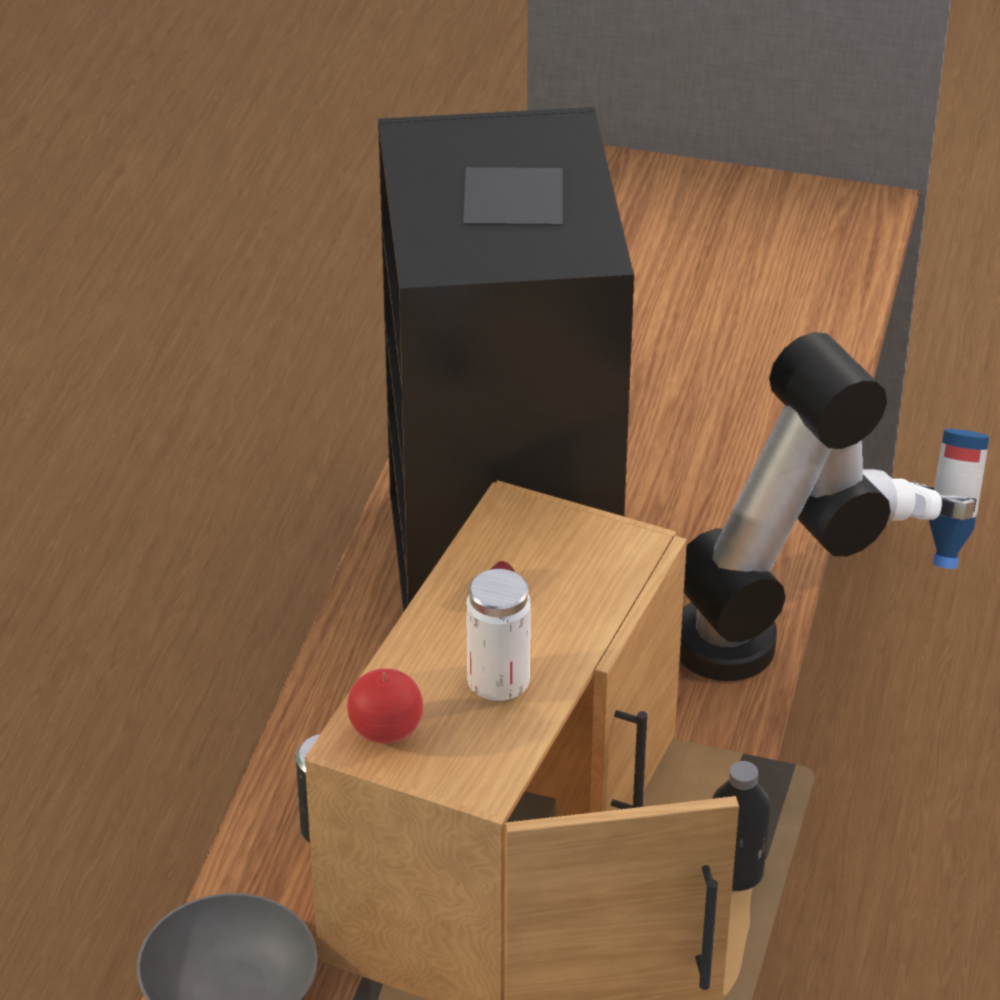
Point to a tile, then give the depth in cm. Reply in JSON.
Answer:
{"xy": [513, 196], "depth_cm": 303.2}

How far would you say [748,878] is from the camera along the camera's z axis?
9.870 feet

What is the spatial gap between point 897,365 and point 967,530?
3.110 feet

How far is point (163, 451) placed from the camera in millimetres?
4574

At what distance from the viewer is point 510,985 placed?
2822 millimetres

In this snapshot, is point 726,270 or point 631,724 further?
point 726,270

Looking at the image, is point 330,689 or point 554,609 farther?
point 330,689

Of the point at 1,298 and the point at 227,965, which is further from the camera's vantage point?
the point at 1,298

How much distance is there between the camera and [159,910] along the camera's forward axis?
3820mm

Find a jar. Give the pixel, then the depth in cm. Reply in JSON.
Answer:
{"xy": [498, 635], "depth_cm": 274.2}

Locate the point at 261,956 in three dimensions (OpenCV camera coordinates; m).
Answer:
(-0.253, 0.485, 2.942)

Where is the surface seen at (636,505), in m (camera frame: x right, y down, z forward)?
(0.173, 0.007, 3.508)

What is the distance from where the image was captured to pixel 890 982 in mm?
3727

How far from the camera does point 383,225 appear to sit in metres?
3.235

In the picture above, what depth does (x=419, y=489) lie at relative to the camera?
3.088 m

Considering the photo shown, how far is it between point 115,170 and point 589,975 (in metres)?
2.738

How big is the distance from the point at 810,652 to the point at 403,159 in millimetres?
1404

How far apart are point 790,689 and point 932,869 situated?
2.422 ft

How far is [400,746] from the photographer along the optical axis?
2760 millimetres
